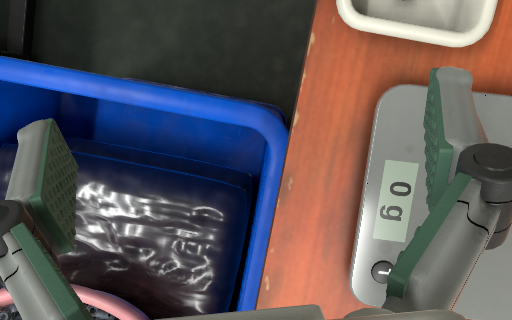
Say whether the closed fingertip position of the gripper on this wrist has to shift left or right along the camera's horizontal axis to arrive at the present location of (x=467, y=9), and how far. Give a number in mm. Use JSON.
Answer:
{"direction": "right", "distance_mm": 148}

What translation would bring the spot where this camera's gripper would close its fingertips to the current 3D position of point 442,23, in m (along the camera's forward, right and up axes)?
(0.134, 0.139, 0.082)

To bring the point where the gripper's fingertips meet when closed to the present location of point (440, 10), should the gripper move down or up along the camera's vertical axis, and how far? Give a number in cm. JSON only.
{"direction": "up", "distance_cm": 9.1}

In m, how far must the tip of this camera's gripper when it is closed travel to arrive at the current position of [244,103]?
0.255

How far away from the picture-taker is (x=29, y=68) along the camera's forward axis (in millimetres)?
414

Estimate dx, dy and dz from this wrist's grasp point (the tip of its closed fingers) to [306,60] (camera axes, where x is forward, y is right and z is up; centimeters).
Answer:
(14.7, 4.3, 5.9)

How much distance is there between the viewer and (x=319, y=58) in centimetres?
30.4

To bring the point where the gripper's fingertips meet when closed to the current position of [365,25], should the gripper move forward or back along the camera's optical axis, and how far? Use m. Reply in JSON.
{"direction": "forward", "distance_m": 0.103}

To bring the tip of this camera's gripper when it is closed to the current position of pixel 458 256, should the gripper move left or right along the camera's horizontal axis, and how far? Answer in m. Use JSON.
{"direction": "right", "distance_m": 0.050}

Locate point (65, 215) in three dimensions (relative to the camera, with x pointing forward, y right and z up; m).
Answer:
(0.130, -0.061, -0.018)

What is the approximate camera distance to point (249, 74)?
104.5cm

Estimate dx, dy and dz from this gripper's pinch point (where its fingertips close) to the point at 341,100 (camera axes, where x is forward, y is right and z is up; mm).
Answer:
(150, 70, 30)

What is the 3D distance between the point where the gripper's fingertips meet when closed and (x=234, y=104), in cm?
25.4

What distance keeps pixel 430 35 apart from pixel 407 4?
4.5 cm

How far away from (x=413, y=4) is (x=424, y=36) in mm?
45

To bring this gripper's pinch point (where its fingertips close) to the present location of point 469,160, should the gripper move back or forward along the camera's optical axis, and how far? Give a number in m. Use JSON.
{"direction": "back", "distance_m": 0.055}

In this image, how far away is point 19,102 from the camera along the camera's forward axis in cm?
63.4

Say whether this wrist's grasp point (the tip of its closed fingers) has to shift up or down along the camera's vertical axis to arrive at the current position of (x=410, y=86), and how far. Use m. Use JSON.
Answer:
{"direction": "up", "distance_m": 0.036}

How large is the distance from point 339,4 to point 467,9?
90 millimetres

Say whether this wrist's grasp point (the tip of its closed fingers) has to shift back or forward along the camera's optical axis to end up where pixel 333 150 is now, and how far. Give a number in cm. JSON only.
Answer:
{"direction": "forward", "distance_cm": 15.7}
